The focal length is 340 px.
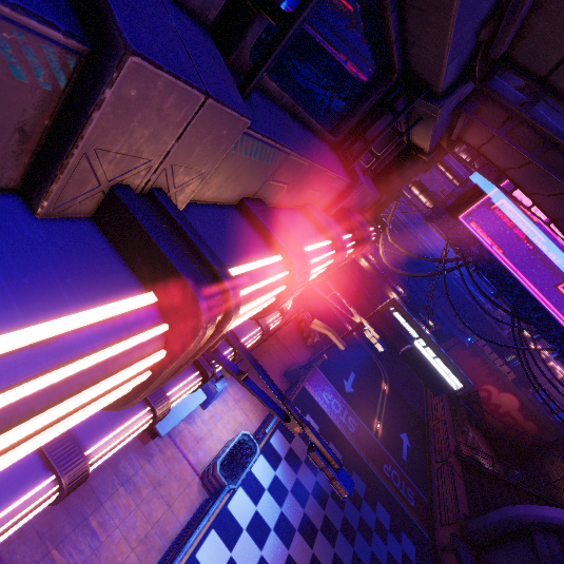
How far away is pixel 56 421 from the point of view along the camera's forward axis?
1.14 m

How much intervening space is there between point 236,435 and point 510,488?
25.8m

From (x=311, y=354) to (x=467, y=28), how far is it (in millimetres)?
20276

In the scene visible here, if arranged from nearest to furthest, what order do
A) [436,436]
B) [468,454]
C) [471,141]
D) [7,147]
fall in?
[7,147]
[471,141]
[436,436]
[468,454]

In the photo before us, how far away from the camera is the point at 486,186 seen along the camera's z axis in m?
14.0

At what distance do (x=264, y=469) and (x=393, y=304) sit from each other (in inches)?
360

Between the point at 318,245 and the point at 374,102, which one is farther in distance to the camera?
the point at 374,102

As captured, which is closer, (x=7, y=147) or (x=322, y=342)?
(x=7, y=147)

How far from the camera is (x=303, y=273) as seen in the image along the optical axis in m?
3.02

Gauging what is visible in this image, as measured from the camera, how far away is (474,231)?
14901 mm

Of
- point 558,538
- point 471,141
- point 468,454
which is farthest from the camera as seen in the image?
point 468,454

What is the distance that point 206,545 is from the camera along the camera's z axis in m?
10.4

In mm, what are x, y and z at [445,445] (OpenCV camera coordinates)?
(13353, 13338, 28340)

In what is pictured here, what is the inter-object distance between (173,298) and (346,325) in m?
30.3

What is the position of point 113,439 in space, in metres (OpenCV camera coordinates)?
(-2.82, 2.61, 5.63)

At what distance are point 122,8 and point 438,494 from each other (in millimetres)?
27557

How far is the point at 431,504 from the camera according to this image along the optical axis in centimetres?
2107

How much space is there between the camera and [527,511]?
64.4ft

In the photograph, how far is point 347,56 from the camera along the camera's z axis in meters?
3.67

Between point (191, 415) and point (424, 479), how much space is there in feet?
58.6

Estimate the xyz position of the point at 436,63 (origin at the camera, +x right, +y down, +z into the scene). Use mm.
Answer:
(1829, -2589, 3961)

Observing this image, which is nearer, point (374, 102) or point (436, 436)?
point (374, 102)

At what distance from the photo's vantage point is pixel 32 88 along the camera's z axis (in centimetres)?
105
